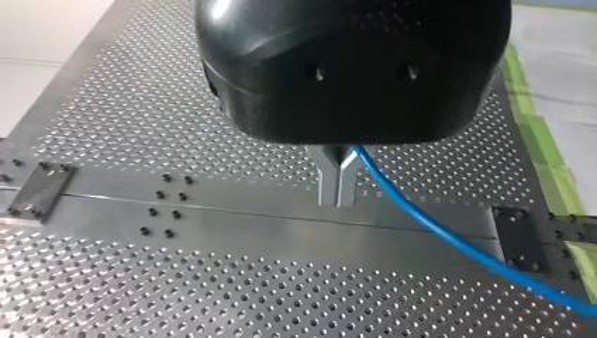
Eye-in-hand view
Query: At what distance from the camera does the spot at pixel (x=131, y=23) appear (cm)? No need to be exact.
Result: Looks like 87 cm.
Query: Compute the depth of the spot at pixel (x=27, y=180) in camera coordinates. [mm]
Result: 577 mm from the camera.
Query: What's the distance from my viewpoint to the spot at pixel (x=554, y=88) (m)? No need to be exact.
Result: 0.80 m, roughly.
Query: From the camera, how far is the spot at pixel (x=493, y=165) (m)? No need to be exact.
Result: I'd estimate 0.65 m.
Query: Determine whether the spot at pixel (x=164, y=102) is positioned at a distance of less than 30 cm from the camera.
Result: no
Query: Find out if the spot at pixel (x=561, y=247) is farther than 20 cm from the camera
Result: yes
